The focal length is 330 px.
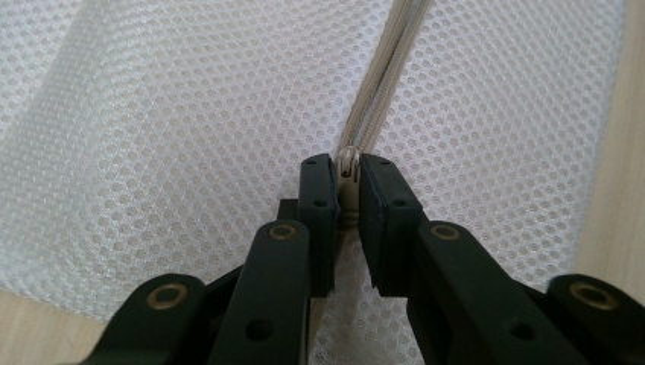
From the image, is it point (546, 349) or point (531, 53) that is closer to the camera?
point (546, 349)

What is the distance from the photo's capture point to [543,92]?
0.134m

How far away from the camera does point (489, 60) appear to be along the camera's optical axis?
5.33 inches

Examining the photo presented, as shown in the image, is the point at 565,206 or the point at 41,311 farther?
the point at 565,206

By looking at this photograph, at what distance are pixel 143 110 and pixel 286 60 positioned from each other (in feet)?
0.178

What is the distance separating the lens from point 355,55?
131 mm

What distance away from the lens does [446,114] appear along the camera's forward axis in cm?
12.7

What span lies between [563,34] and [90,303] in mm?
203

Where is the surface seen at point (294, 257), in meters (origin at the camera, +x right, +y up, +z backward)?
(-0.006, -0.015, -0.065)

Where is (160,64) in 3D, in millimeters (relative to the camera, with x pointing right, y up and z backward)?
(-58, 42, -118)

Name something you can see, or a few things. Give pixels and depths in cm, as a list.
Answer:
- closed zipper (384, 84): 12.7 cm

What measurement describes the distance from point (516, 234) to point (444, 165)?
3.4 centimetres

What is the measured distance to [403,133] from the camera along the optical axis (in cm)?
12.1

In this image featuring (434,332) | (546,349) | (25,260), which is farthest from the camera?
(25,260)

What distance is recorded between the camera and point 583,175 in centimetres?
13.2

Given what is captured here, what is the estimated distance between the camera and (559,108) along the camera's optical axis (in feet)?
0.429

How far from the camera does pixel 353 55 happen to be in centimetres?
13.1

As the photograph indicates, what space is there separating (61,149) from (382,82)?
113mm
